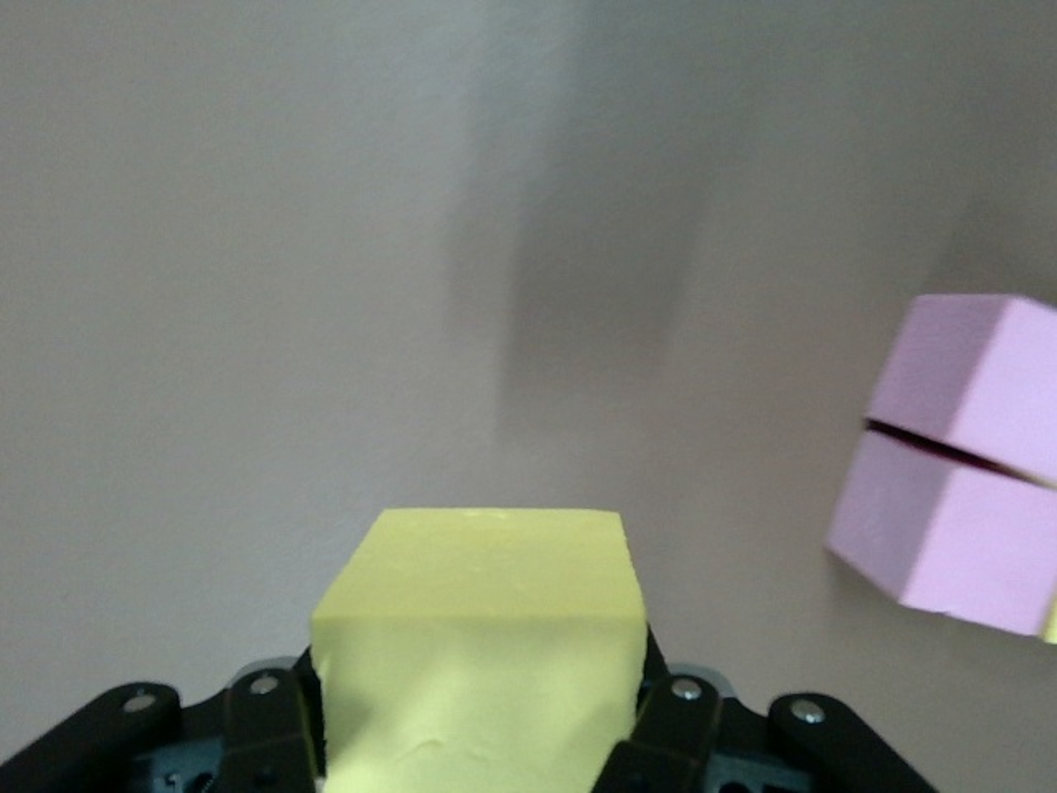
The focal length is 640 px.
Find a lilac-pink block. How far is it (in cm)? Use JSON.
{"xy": [970, 370], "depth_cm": 24.8}
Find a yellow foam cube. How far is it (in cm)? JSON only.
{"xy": [479, 635], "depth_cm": 11.3}
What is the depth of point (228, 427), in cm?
29.0
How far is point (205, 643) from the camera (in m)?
0.308
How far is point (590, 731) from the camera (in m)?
0.116
